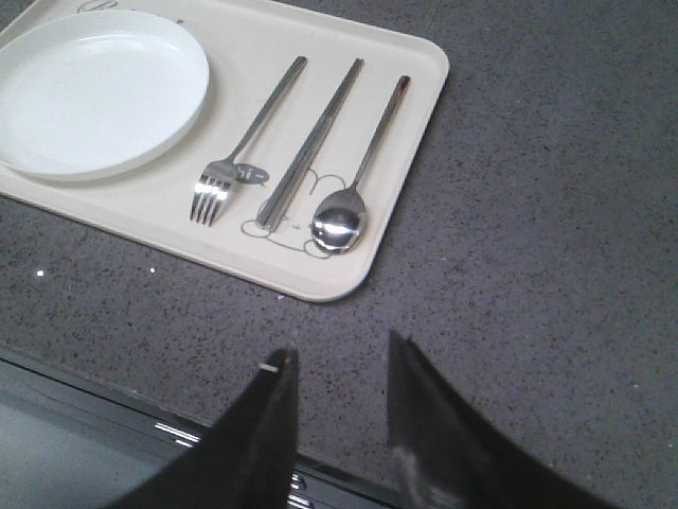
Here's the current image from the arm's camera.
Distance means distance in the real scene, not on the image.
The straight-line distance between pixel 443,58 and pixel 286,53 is 14 centimetres.
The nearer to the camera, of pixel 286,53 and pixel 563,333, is pixel 563,333.
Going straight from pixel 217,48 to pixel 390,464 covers 37 centimetres.
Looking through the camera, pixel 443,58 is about 44 centimetres away.
